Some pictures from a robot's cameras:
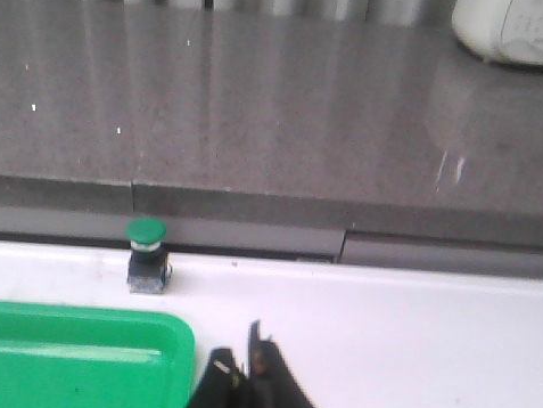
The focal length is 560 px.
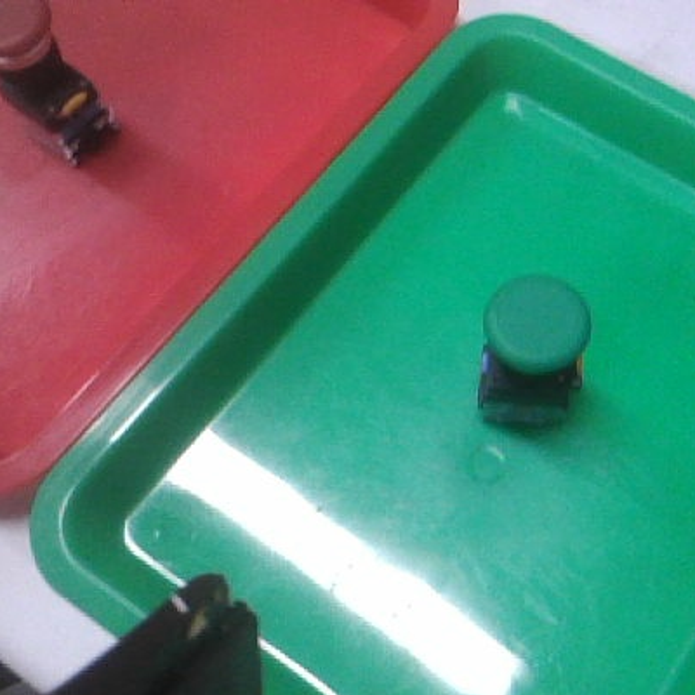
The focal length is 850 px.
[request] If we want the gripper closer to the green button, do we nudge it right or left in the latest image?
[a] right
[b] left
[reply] [a] right
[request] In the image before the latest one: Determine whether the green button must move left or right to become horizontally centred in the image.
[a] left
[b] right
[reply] [b] right
